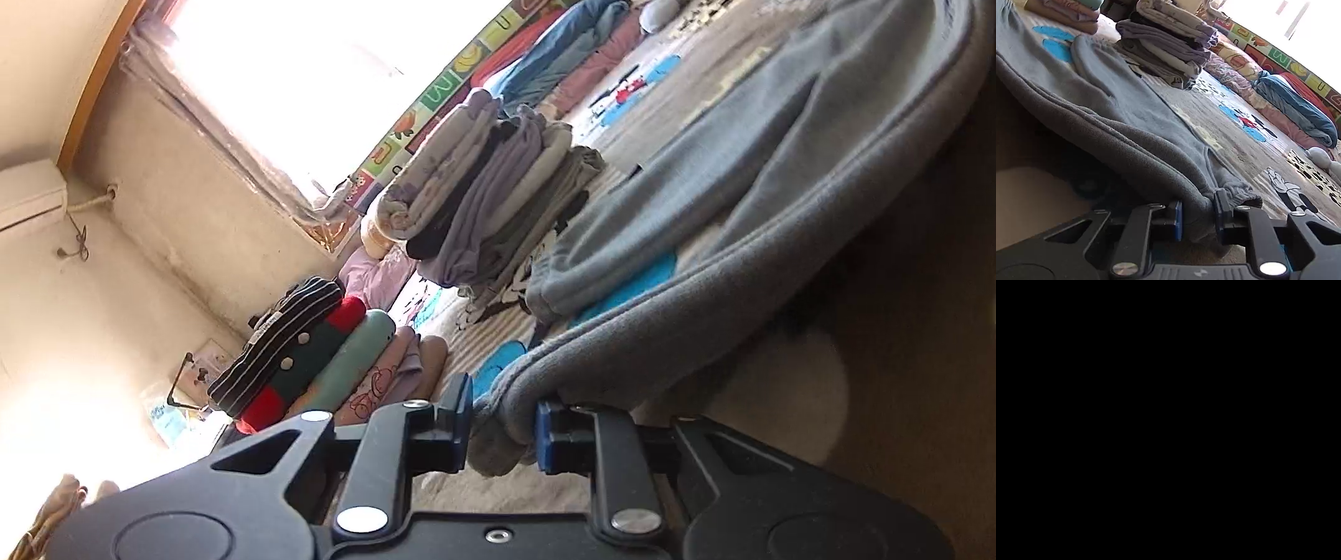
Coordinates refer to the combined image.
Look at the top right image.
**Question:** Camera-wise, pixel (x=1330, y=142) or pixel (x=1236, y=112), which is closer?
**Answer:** Pixel (x=1236, y=112).

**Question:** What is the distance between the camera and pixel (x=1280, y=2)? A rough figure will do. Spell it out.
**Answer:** One thousand six hundred fifty millimetres.

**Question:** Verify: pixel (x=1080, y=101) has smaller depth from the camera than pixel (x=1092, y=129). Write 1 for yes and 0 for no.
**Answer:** 0

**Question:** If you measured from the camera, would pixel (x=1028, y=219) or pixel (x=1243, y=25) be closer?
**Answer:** Pixel (x=1028, y=219).

